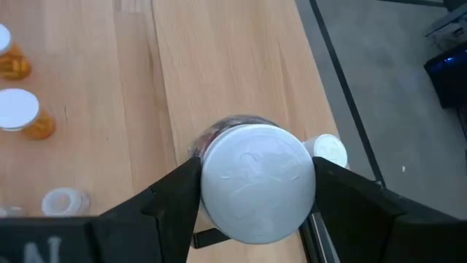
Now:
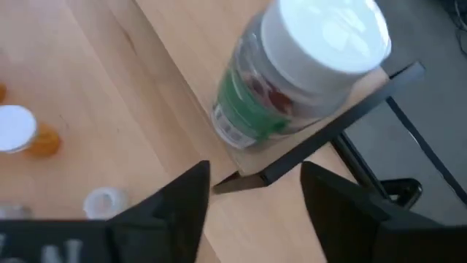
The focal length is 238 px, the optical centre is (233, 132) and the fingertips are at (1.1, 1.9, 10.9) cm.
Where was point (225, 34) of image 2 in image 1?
[221, 100]
